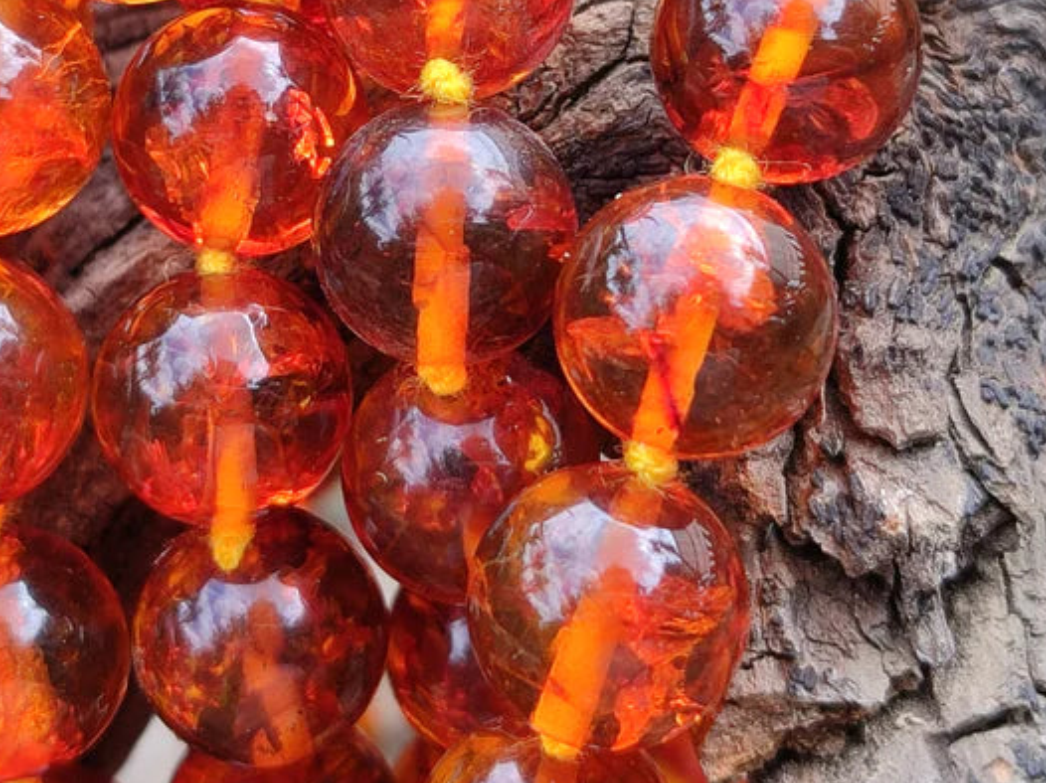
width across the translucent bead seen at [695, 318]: 12mm
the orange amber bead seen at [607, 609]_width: 12mm
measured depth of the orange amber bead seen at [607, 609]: 113mm
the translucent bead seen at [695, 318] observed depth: 113mm
